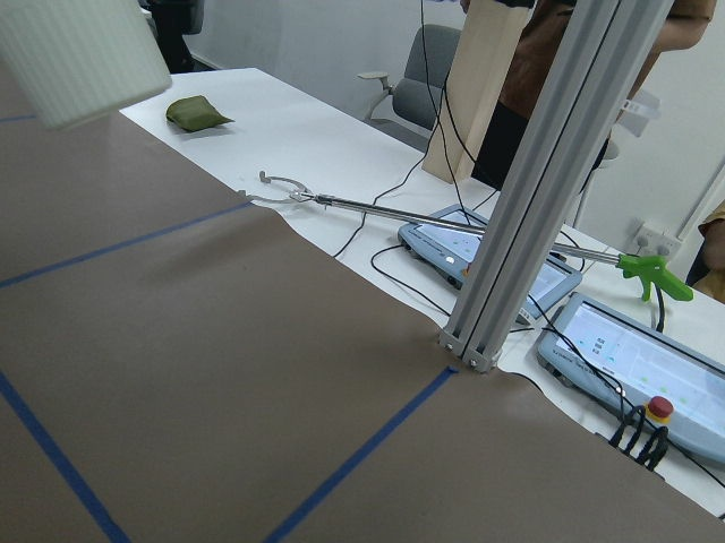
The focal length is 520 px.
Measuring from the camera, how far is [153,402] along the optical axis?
1.571 feet

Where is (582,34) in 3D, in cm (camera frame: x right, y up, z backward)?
(17.2, 18.5, -41.1)

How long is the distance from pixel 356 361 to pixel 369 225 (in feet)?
1.600

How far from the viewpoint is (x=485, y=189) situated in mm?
1284

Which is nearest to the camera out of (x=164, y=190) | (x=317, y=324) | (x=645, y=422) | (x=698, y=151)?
(x=317, y=324)

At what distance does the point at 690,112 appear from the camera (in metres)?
2.004

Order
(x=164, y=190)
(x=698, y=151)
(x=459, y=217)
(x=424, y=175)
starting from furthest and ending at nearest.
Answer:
(x=698, y=151), (x=424, y=175), (x=459, y=217), (x=164, y=190)

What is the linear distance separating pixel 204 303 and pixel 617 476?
0.473m

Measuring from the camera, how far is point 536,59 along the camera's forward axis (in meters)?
1.431

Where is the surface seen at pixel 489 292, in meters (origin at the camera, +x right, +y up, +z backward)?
(0.133, -0.024, -0.553)

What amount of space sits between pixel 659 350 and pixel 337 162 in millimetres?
770

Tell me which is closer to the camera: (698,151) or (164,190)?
(164,190)

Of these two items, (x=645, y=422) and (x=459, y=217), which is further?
(x=459, y=217)

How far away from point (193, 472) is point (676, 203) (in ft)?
7.477

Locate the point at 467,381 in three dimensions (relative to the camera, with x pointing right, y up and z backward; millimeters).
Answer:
(115, -125, -582)

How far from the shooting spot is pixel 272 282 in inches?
25.85

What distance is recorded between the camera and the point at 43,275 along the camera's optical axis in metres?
0.582

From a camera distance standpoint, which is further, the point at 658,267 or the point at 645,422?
the point at 658,267

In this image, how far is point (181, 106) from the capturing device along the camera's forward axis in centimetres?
121.7

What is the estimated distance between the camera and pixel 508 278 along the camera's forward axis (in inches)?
21.03

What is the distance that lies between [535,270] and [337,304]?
24.3 cm

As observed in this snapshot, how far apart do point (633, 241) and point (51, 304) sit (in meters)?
2.311

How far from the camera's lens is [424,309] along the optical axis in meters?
0.849
